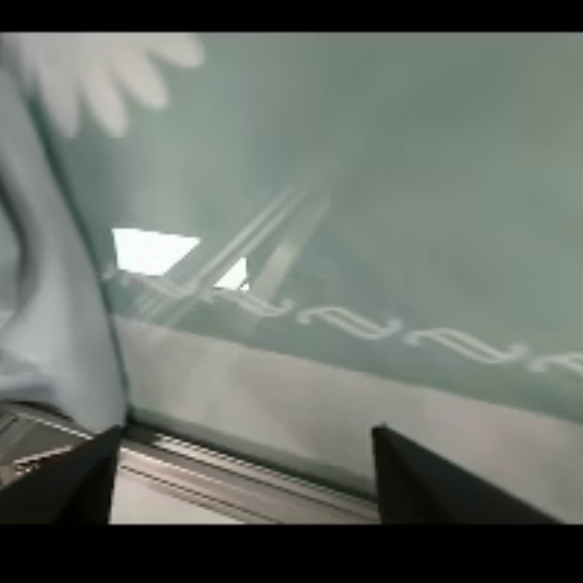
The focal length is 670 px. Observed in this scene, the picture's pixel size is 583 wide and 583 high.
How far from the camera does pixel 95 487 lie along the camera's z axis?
6.45 inches

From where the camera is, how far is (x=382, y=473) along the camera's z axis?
18.7 cm

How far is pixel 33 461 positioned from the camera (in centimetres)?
49.0

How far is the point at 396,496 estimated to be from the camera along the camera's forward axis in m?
0.175

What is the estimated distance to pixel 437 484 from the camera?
15.4 cm

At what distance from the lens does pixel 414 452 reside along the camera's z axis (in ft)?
0.574
